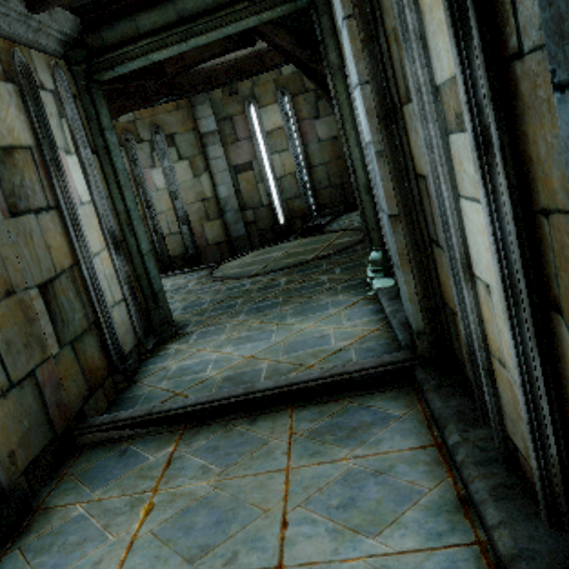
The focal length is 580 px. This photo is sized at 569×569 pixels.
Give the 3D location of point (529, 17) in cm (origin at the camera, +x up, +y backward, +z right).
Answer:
(69, -166, 62)

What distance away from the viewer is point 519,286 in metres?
2.35

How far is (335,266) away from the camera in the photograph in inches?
385

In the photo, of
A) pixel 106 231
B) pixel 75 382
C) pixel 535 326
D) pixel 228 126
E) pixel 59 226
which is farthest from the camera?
pixel 228 126

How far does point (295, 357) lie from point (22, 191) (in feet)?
10.1

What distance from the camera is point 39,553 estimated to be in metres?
3.44

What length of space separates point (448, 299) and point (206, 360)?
328 centimetres

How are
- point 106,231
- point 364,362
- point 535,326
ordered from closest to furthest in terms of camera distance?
1. point 535,326
2. point 364,362
3. point 106,231

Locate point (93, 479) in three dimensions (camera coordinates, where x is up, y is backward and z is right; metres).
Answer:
(-1.51, -4.28, -1.49)

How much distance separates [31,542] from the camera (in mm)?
3583

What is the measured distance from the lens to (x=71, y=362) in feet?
17.3

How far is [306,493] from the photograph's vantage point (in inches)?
138

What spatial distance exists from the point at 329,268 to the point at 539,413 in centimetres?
733

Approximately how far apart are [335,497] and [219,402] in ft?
5.74

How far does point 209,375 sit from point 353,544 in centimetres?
325

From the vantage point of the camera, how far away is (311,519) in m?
3.25

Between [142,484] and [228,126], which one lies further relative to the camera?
[228,126]

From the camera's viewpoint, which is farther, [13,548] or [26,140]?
[26,140]

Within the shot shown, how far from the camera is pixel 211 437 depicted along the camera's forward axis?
454 centimetres

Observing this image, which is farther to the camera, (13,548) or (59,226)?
(59,226)

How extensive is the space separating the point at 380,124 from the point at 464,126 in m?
1.68

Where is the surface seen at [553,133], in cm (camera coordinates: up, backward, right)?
(40, -170, 70)

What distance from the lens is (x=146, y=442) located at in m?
4.72
